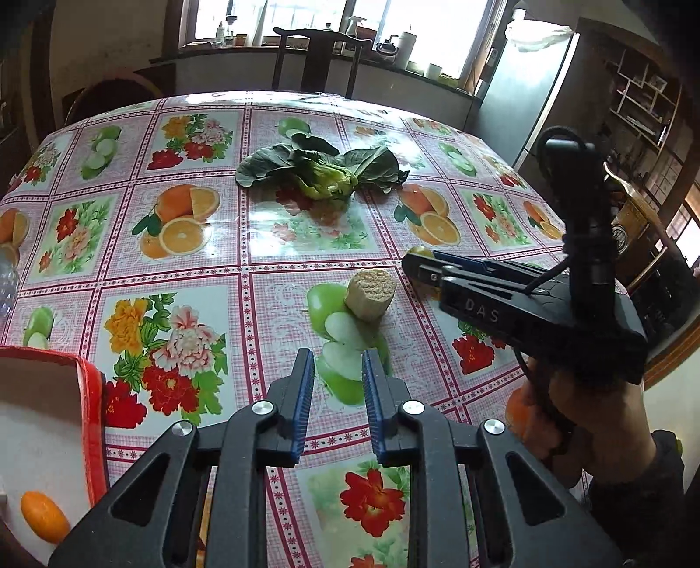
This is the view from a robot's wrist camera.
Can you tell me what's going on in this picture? A gripper reaches over a table with a fruit-and-flower patterned tablecloth, where a leafy green vegetable and a small pale tan lump sit, while a hand on the right holds another black gripper device.
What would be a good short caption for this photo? Grippers over a fruit-patterned tablecloth
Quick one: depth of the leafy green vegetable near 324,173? Around 22.9 centimeters.
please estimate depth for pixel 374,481 I'd say 11.9 centimeters.
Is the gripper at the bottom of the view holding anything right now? No, its jaws are open and empty.
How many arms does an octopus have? An octopus has eight arms.
